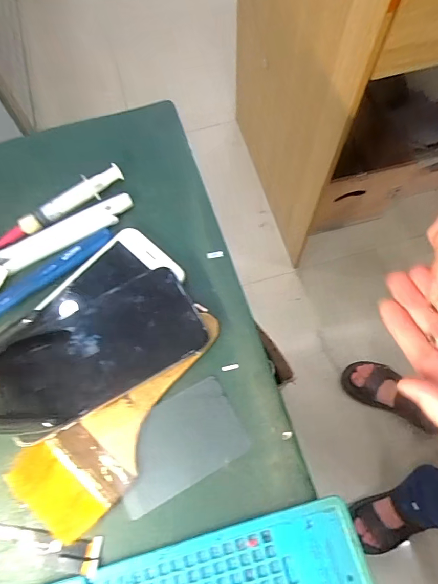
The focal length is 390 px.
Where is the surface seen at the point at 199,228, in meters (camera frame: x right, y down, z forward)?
(-0.016, -0.052, 0.315)

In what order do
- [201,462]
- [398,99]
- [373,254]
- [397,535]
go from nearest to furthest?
[201,462] < [397,535] < [398,99] < [373,254]

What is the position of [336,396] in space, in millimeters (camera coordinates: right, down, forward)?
(306, 272, 1004)

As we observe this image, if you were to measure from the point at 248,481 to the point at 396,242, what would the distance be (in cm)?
106.9

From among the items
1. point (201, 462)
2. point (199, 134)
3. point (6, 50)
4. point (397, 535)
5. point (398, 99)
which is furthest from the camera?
point (6, 50)

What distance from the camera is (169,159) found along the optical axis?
34.1 cm

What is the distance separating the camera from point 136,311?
0.893 ft

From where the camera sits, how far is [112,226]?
308 mm

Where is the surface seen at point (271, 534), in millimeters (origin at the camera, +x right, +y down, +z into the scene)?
(31, 145, 232)

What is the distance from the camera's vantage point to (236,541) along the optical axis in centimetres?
23.2

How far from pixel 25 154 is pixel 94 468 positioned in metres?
0.263

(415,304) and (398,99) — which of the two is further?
(398,99)

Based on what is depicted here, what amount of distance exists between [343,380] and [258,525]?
804 millimetres

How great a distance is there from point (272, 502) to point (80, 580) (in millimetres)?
122

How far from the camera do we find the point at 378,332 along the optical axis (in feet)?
3.441

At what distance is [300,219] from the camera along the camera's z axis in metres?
0.917

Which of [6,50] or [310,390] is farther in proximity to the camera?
[6,50]

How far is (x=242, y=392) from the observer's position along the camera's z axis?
0.873 ft

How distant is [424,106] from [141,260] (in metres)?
1.033

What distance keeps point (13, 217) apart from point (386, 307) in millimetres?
306

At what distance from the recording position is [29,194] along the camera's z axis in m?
0.328

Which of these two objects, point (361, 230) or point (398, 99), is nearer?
point (398, 99)

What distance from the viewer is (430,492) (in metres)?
0.866
